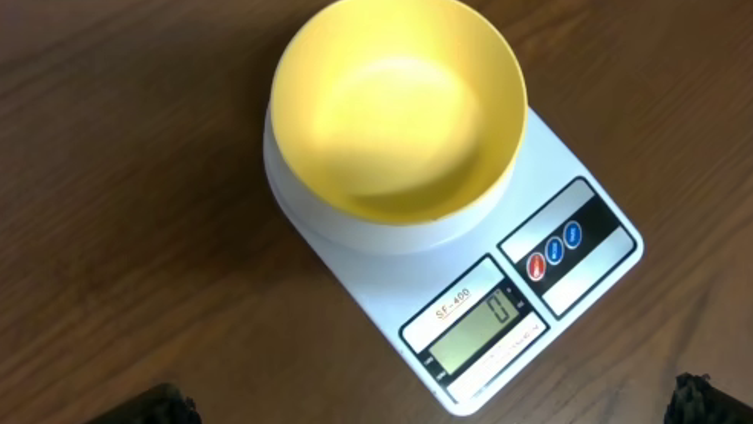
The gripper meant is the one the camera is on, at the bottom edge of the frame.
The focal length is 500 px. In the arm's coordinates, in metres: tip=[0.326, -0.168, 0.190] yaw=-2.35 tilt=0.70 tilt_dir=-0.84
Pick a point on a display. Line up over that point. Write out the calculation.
Display: at (475, 326)
Where the gripper would land: (416, 379)
Gap right in the picture ~ 0.032 m
Gap up in the picture ~ 0.029 m
Picture right, in the arm's axes = (cos(yaw), sin(yaw)) = (cos(-2.35), sin(-2.35)) = (-0.703, -0.711)
Picture up, in the arm's axes = (-sin(yaw), cos(yaw)) = (0.711, -0.703)
Move = gap right * picture right + gap up * picture up = 0.032 * (-0.703, -0.711) + 0.029 * (0.711, -0.703) = (-0.002, -0.043) m
Target = tip + move = (0.326, -0.168) + (-0.002, -0.043) = (0.324, -0.211) m
Distance to move = sqrt((-0.002)**2 + (-0.043)**2) = 0.043 m
Lined up to begin with (within 0.02 m)? 0.043 >= 0.02, so no
